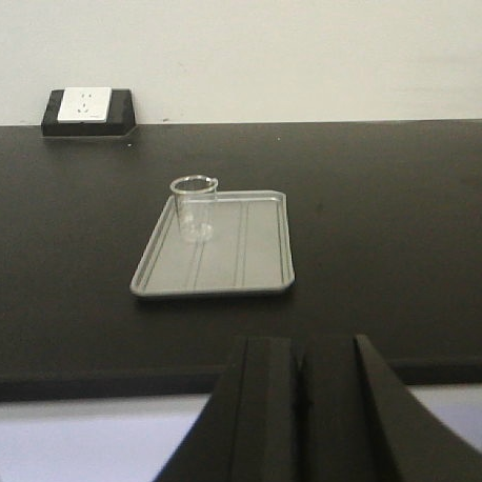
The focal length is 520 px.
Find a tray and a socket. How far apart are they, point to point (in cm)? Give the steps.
Tray: at (245, 258), depth ≈ 52.6 cm
Socket: at (83, 104), depth ≈ 97.7 cm
Gap in the image plane ≈ 43.6 cm
Depth gap = 97.7 − 52.6 = 45.1 cm
Straight-line distance = √(gap in the image plane² + depth gap²) = √(43.6² + 45.1²) = 62.7 cm
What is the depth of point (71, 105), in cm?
97.5
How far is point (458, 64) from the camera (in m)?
1.038
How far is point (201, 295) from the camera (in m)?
0.467
